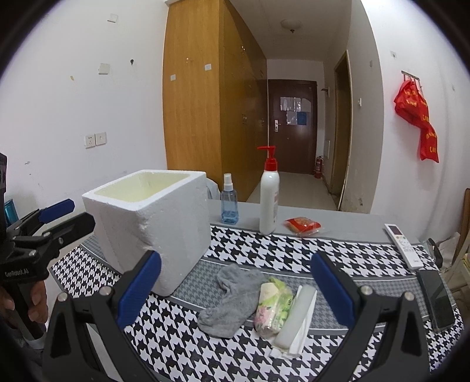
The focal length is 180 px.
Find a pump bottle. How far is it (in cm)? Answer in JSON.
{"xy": [269, 200], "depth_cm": 38.0}
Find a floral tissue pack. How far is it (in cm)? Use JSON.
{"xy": [273, 306], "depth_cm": 20.3}
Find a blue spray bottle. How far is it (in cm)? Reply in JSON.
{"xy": [229, 202], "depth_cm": 44.9}
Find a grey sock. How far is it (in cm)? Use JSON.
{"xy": [231, 299], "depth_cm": 23.7}
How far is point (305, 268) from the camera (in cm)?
30.1
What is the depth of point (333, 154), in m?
2.447
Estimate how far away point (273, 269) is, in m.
0.307
